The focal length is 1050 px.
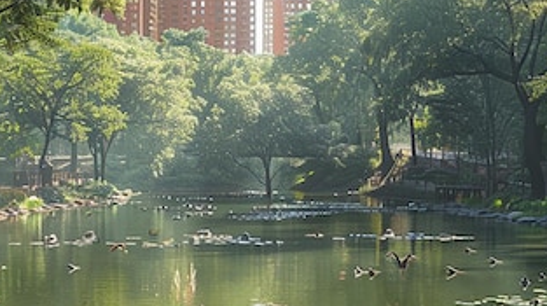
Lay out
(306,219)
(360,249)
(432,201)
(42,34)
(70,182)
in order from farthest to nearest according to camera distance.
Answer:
1. (70,182)
2. (432,201)
3. (306,219)
4. (360,249)
5. (42,34)

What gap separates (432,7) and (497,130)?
1398 centimetres

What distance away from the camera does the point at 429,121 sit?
221 ft

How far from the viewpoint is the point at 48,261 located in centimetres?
2788

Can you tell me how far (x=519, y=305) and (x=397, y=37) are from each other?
35.3m

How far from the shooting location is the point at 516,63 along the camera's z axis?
51.6 m

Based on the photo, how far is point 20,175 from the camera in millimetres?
70599

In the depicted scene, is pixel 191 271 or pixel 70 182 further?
pixel 70 182

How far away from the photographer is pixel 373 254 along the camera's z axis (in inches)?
1181

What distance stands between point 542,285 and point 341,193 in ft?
178

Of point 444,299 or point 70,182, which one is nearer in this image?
point 444,299

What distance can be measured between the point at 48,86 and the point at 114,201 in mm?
9215

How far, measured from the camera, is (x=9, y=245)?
33.3 meters

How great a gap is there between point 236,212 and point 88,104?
52.4 feet

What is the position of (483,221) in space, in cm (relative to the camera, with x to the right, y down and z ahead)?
(929, 303, 4653)

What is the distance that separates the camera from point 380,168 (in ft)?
245

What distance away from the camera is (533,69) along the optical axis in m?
52.5

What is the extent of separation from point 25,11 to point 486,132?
48756mm

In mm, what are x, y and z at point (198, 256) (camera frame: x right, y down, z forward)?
(-2154, 2956, 29862)

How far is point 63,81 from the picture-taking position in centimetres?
6437

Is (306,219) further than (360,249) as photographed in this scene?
Yes

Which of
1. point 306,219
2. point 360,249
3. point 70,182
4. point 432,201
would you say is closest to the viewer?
point 360,249

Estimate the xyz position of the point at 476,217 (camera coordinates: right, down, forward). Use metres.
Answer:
(9.51, 3.04, 49.29)
